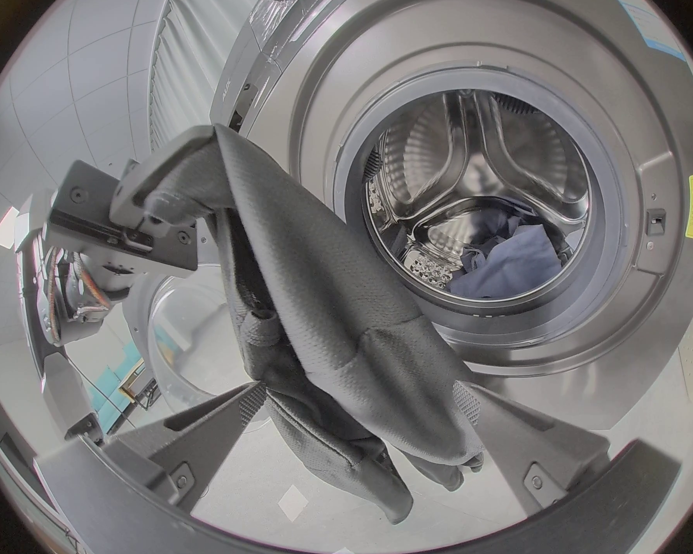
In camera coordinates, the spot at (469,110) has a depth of 27.4 cm.
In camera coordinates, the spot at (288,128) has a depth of 20.4 cm.
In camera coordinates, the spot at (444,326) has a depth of 28.0 cm.
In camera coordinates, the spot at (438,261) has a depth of 52.3 cm.
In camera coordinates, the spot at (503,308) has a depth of 25.8 cm.
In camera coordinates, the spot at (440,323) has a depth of 28.9 cm.
